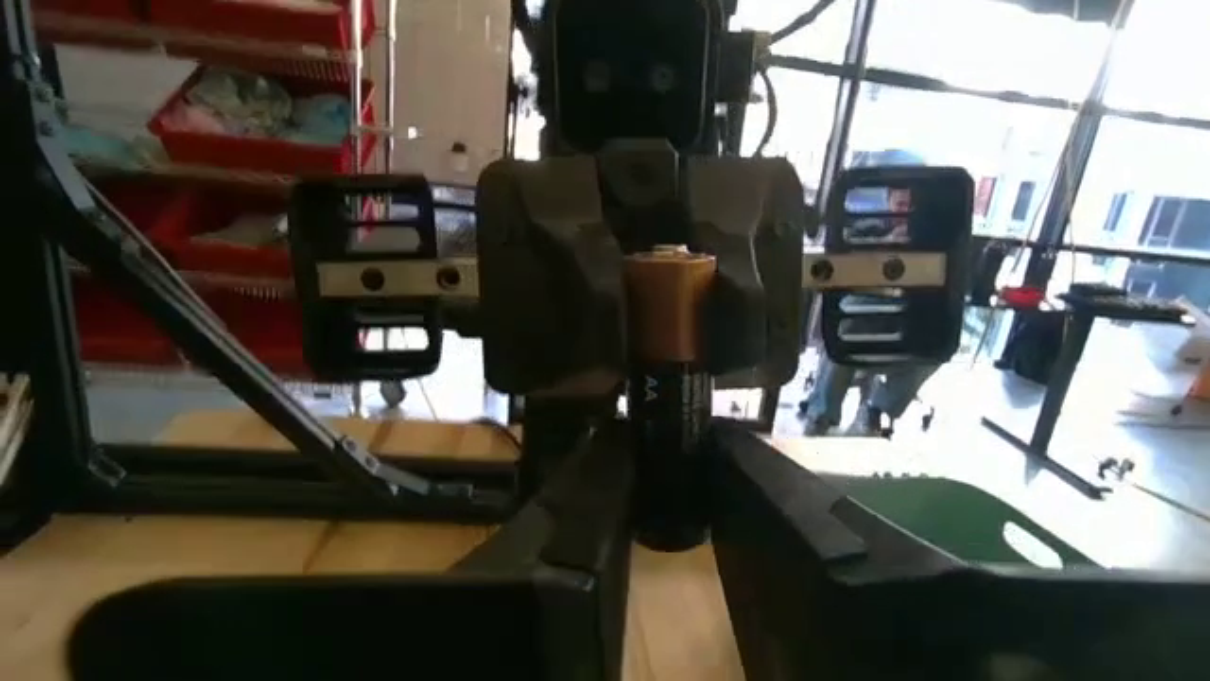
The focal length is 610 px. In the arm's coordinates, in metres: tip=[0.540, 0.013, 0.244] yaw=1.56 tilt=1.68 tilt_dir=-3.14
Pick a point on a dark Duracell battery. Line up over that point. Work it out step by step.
Dark Duracell battery: at (670, 273)
Spot straight below the gripper: below the picture
Offset right in the picture ≈ -0.006 m
Offset up in the picture ≈ -0.011 m (measured parallel to the ground, though from here the point appears above the landing spot)
Picture right, in the arm's axes = (cos(yaw), sin(yaw)) = (cos(1.56), sin(1.56)) = (0.011, 1.000)
Picture up, in the arm's axes = (-sin(yaw), cos(yaw)) = (-1.000, 0.011)
Move = offset right × picture right + offset up × picture up = -0.006 × (0.011, 1.000) + (-0.011) × (-1.000, 0.011) = (0.011, -0.006) m
New position = tip + move = (0.540, 0.013) + (0.011, -0.006) = (0.551, 0.007) m
Length of the move = √(0.011² + (-0.006)²) = 0.013 m
Lined up already (within 0.02 m)? 0.013 < 0.02, so yes
